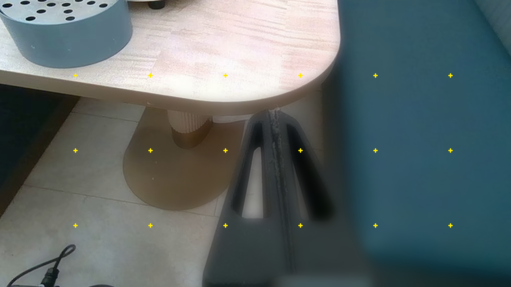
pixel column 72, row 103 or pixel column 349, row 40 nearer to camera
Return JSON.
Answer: {"estimate": "pixel column 349, row 40"}
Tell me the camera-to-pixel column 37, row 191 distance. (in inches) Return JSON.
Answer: {"estimate_in": 38.6}
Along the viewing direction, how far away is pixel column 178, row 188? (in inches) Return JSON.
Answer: {"estimate_in": 40.9}
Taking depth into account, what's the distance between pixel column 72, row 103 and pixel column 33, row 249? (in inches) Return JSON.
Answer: {"estimate_in": 20.8}
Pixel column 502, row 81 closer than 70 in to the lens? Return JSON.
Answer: {"estimate": true}
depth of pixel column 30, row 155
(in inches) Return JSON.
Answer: {"estimate_in": 38.6}
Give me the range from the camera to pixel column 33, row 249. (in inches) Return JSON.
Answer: {"estimate_in": 34.8}
